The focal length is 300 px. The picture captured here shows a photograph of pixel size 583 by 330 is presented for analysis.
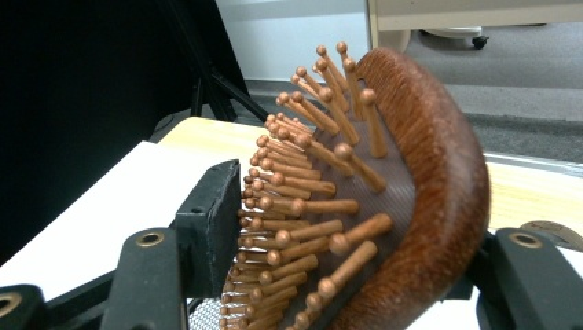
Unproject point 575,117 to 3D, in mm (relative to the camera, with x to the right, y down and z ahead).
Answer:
(1041, -172, 1087)

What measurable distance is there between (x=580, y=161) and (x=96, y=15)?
5.826 feet

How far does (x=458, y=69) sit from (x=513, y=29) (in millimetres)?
444

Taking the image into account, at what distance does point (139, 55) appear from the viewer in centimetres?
129.0

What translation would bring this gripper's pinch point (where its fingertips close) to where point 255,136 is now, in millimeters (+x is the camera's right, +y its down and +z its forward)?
(-64, -50, 352)

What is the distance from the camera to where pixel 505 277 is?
6.4 cm

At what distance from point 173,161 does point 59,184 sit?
3.358ft

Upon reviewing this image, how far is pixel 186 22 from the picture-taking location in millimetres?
1252

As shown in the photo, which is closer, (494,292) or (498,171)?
(494,292)

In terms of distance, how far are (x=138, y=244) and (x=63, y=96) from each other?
1339mm

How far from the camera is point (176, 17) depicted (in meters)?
1.216

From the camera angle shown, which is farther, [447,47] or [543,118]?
[447,47]

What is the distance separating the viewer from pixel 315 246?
81mm

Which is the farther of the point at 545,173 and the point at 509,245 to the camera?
the point at 545,173

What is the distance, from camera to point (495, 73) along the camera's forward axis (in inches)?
53.47

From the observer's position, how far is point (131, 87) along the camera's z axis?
1.307 metres

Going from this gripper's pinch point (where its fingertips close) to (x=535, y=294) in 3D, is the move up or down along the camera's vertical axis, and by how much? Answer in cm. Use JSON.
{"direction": "down", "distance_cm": 1.8}

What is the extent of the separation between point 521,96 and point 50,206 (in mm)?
1932

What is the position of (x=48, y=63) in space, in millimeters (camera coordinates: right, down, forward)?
(-849, -354, 1042)

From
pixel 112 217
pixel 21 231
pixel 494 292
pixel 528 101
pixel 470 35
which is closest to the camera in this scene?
pixel 494 292

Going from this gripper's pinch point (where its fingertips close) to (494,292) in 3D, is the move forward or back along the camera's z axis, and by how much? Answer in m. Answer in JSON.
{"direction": "back", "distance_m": 0.045}

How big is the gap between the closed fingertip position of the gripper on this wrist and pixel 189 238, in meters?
0.051

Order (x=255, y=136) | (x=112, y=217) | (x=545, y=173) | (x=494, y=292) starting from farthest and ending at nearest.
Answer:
(x=255, y=136)
(x=112, y=217)
(x=545, y=173)
(x=494, y=292)

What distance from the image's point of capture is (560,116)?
1.107 m

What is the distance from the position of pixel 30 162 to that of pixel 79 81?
34.1 cm

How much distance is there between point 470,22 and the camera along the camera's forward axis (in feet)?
3.517

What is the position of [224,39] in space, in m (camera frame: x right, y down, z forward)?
(-0.295, -0.563, 1.338)
